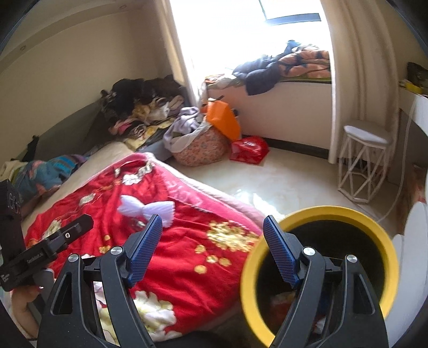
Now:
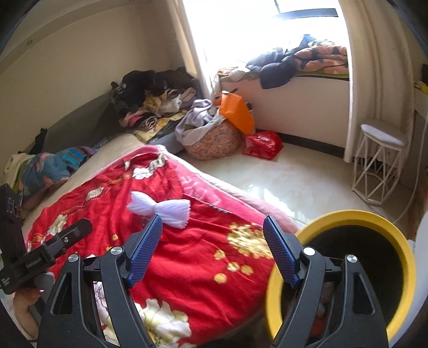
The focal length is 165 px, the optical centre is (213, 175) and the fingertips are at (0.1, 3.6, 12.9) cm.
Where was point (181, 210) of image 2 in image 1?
[166, 210]
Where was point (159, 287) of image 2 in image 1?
[147, 279]
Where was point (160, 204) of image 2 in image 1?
[148, 206]
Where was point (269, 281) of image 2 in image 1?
[243, 271]
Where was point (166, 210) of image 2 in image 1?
[153, 211]
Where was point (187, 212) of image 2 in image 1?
[172, 213]
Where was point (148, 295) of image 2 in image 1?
[137, 288]
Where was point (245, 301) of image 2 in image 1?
[224, 290]
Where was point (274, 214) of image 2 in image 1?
[251, 212]
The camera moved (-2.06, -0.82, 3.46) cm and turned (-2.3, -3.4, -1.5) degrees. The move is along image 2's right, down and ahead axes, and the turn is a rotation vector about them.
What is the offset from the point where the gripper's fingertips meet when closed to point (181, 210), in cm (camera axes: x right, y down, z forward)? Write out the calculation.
In image 1: (166, 210)
Lens distortion: small
With the camera's turn undone = (166, 210) rotated by (2.3, 3.4, 1.5) degrees = (176, 202)
Parallax in y = 202 - 210 = -8 px, too small to triangulate
Estimated depth ~ 32.4 cm
Right of the camera = (x - centre x) * depth / focal length = (181 - 213) * 32.4 / 165 = -6.3 cm
Down from the camera = (y - centre y) * depth / focal length = (210 - 175) * 32.4 / 165 = 6.9 cm
Offset = (right, down, depth) - fingertips = (-6.3, 6.9, 32.4) - (0.1, 3.6, 12.9) = (-6.4, 3.3, 19.5) cm
Between the fingers? no
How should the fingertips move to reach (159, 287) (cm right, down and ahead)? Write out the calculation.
In image 1: (147, 279)
Lens distortion: large, but it mostly cancels out here
With the camera's turn undone = (147, 279) rotated by (2.3, 3.4, 1.5) degrees = (157, 266)
Parallax in y = 266 - 287 = -21 px
Pixels from centre = 266 - 175 = 91 px
Depth = (focal length * move down - pixels from centre * move ahead) / parallax = (165 * (-0.82) - 91 * 3.46) / (-21) = (-135.3 - 314.86) / (-21) = -450.16 / (-21) = 21.4 cm
Right of the camera ~ -8.8 cm
Down from the camera ~ 18.4 cm
Offset = (right, down, depth) - fingertips = (-8.8, 18.4, 21.4) - (0.1, 3.6, 12.9) = (-8.9, 14.8, 8.5) cm
Between the fingers? no
